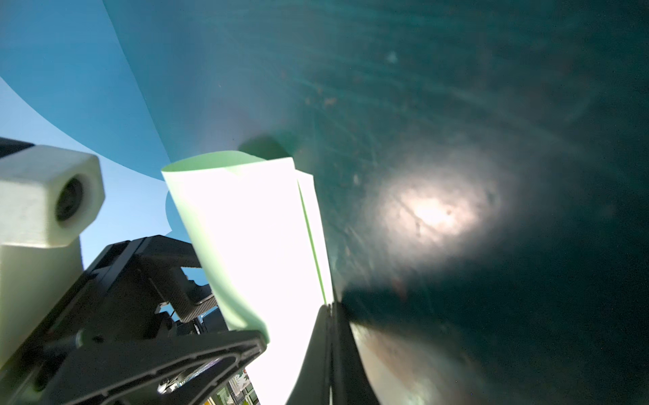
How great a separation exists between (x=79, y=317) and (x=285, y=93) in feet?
0.449

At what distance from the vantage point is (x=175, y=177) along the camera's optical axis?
0.322 ft

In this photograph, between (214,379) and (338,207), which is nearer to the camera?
(338,207)

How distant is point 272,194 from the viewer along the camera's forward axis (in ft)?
0.279

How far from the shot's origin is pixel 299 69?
6.0 cm

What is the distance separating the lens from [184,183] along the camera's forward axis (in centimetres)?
9.7

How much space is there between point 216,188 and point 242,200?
1.2cm

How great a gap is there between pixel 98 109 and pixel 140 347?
0.621 metres

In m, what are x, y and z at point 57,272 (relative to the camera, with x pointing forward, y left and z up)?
(0.109, 0.129, -0.038)

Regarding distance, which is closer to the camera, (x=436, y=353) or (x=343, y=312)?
(x=436, y=353)

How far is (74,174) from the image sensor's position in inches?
3.63

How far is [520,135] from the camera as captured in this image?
0.100ft

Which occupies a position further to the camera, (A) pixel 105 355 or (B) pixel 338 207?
(A) pixel 105 355

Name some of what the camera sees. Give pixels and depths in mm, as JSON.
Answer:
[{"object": "paper", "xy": [259, 245], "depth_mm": 96}]

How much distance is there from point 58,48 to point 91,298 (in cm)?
60.6

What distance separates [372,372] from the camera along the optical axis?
0.301 ft

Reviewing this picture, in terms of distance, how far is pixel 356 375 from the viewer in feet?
0.198

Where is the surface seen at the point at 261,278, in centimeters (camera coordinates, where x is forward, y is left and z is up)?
(10.3, 2.9, -3.8)
